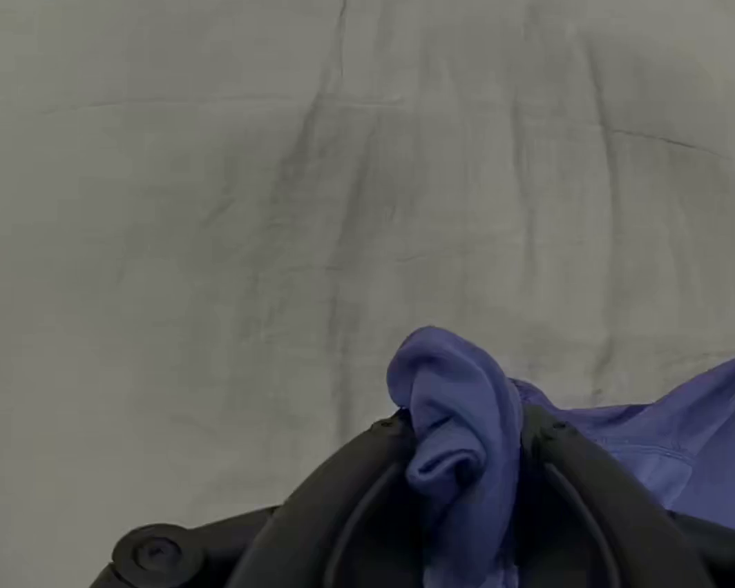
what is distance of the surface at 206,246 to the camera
~0.195 m
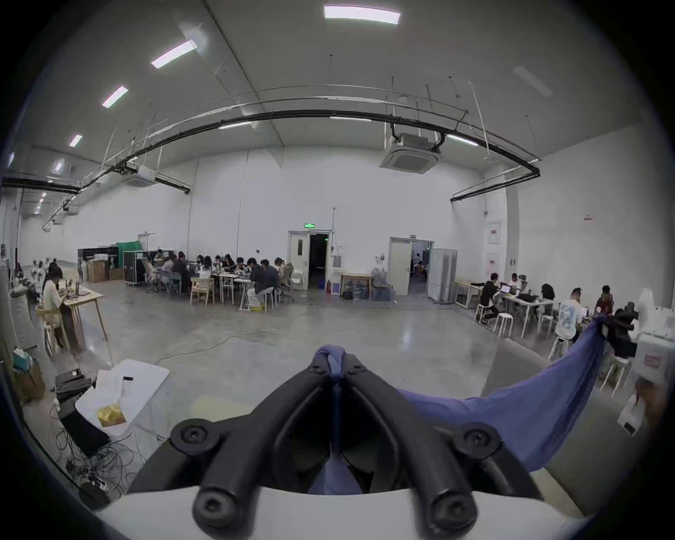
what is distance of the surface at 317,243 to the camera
~7.367 m
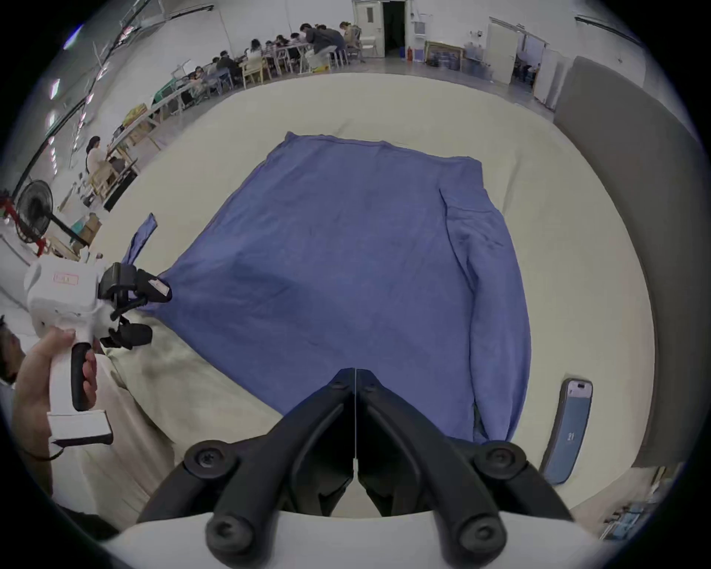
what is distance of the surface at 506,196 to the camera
~0.284 m
